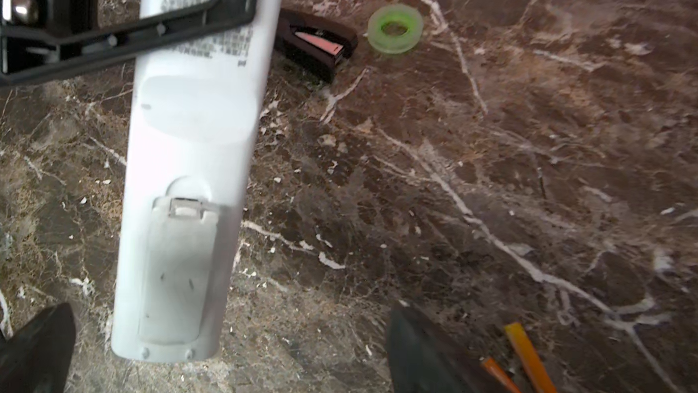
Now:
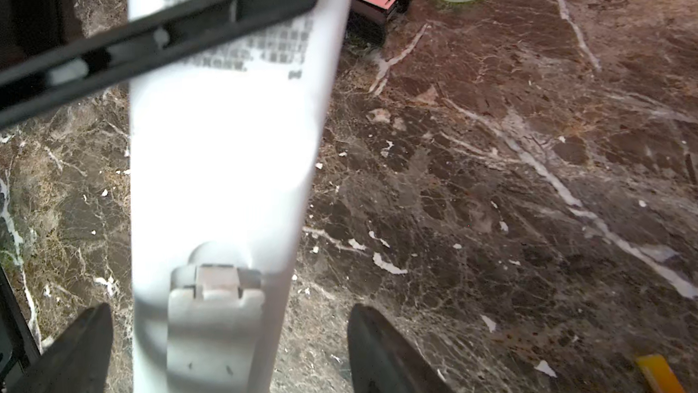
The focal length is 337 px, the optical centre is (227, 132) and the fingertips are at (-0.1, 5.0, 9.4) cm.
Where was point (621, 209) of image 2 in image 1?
[498, 216]
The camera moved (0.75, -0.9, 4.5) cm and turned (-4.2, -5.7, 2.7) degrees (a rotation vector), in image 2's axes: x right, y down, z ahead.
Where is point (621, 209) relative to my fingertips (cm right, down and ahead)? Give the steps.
Match in image 1: (498, 216)
Lens distortion: small
Corrected for the turn = (498, 216) rotated by (4.2, 5.7, -2.7) degrees = (557, 182)
Disparity in x = 557 − 621 = -64 px
Pixels from centre = 557 − 227 = 330 px
Depth = (focal length × move right − pixels from centre × move ahead) / disparity = (337 × 0.75 − 330 × 4.5) / (-64) = (252.75 − 1485) / (-64) = -1232.25 / (-64) = 19.3 cm
Right of the camera ≈ 22.7 cm
Down from the camera ≈ 4.0 cm
Offset = (right, down, depth) − fingertips = (22.7, 4.0, 19.3) − (-0.1, 5.0, 9.4) = (22.8, -1.0, 9.9) cm
Between the fingers? no
